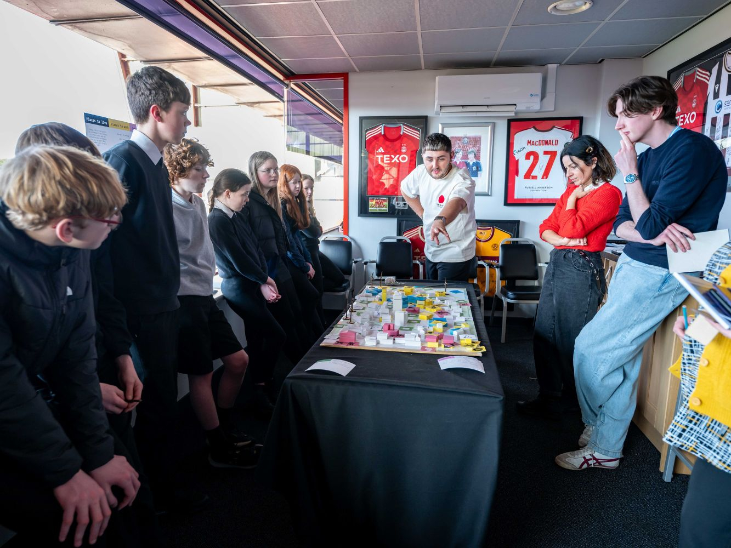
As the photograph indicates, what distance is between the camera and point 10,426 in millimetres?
844

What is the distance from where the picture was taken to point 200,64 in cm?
350

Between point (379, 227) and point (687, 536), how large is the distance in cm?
380

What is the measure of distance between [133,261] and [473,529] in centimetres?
141

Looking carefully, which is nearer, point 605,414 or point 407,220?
point 605,414

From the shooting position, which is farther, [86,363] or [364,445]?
[364,445]

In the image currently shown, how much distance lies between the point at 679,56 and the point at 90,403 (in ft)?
14.6

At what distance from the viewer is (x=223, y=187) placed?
2250 mm

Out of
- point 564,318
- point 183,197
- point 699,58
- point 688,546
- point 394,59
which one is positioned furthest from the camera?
point 394,59

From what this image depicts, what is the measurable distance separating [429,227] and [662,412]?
173 cm

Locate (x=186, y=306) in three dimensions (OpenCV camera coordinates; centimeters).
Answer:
(-76, 14, 180)

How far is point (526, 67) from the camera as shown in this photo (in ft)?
13.5

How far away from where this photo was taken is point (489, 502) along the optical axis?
4.17 ft

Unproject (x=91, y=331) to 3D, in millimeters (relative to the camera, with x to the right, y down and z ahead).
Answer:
(-705, 149, 1086)

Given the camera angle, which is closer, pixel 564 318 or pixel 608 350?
pixel 608 350

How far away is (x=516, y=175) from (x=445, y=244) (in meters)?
1.83

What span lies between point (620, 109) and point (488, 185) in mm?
2645

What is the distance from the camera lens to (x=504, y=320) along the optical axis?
146 inches

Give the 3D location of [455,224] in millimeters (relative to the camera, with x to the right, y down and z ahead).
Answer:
(626, -343, 2920)

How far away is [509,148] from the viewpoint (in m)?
4.27

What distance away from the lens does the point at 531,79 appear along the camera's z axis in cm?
399

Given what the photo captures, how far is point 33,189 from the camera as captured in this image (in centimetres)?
83

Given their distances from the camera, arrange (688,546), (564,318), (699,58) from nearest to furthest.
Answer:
(688,546) → (564,318) → (699,58)
